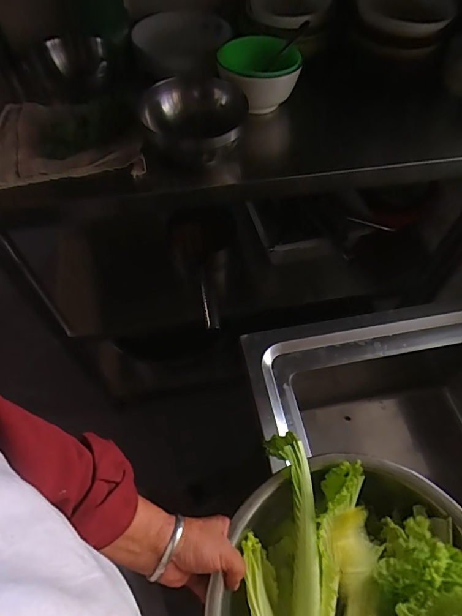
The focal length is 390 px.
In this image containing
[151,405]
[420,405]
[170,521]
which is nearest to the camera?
[170,521]

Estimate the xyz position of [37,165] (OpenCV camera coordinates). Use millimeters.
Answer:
(-311, -230, 620)

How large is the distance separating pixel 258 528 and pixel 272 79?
2.193ft

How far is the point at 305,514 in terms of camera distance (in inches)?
17.93

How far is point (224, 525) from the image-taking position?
444 mm

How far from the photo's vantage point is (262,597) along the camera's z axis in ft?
1.447

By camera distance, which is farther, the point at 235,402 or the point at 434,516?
the point at 235,402

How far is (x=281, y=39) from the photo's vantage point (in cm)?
67.9

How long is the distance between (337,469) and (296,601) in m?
0.152

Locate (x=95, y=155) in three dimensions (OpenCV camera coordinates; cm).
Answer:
(-22.4, -25.1, 63.6)

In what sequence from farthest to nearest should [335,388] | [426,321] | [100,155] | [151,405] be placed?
[151,405]
[335,388]
[426,321]
[100,155]

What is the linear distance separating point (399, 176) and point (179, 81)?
0.403 metres

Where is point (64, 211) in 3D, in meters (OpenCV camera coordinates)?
(-0.274, -0.159, 0.636)

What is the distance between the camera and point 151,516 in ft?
1.302

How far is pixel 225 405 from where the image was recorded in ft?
4.442

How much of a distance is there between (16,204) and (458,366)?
0.873 metres

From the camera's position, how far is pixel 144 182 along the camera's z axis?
2.045 ft

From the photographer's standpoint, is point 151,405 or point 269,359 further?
point 151,405

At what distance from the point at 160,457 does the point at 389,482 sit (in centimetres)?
100.8

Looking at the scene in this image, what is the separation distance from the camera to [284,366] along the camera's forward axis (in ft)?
2.201

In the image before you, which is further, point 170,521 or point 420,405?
point 420,405

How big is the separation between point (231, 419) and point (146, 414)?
0.973 feet

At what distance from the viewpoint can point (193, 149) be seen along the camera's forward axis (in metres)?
0.562
